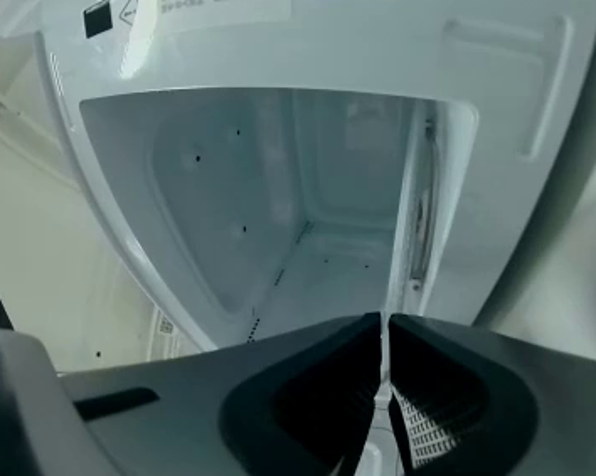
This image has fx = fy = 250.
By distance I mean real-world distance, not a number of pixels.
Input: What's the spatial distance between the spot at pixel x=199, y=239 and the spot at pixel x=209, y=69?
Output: About 7.2 inches
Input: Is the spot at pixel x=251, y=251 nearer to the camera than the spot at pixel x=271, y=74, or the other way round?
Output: The spot at pixel x=271, y=74
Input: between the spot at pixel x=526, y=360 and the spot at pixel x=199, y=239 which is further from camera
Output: The spot at pixel x=199, y=239
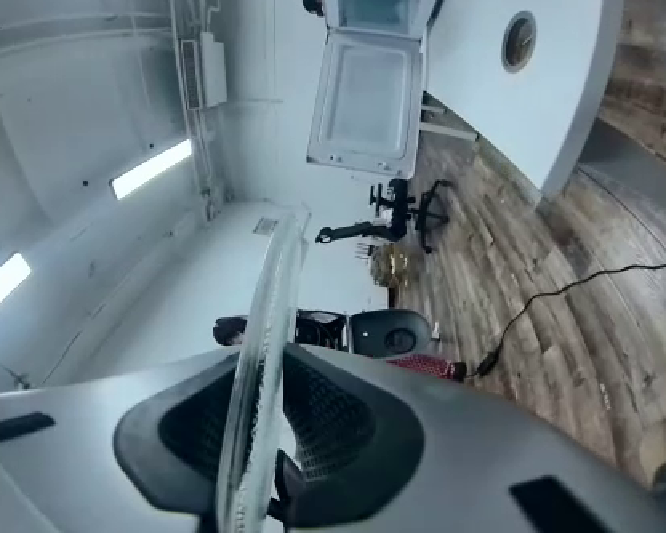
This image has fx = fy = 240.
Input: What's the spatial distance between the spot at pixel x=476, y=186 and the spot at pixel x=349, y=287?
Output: About 77.7 inches
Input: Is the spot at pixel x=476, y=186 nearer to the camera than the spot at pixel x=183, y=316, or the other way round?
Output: The spot at pixel x=476, y=186
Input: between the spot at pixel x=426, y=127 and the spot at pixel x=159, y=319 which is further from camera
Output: The spot at pixel x=159, y=319
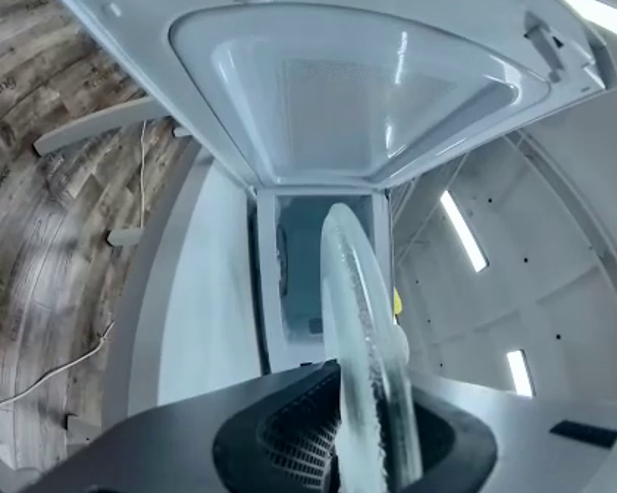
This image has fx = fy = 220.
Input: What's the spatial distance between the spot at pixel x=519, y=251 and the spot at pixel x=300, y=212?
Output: About 115.7 inches
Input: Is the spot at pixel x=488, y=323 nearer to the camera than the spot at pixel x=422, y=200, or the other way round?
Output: The spot at pixel x=488, y=323
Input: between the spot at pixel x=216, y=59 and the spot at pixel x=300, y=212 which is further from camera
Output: The spot at pixel x=300, y=212
